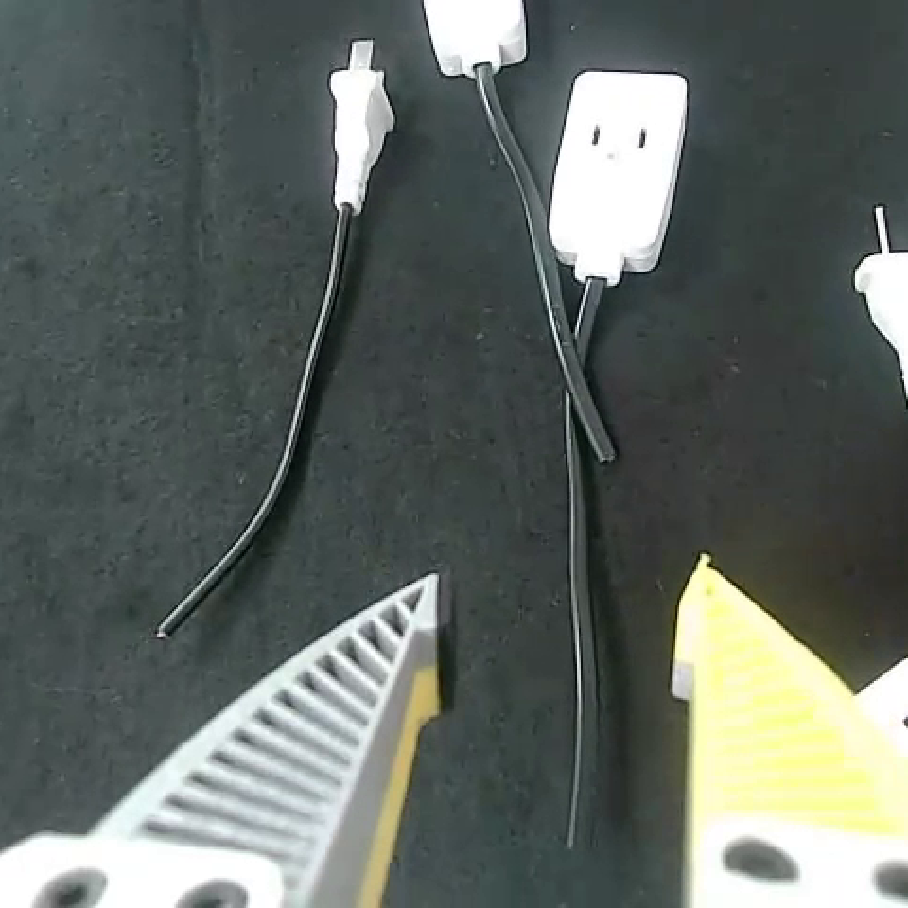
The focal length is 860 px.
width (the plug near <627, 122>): 0.031 meters
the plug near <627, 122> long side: 0.054 meters
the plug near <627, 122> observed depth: 0.222 meters
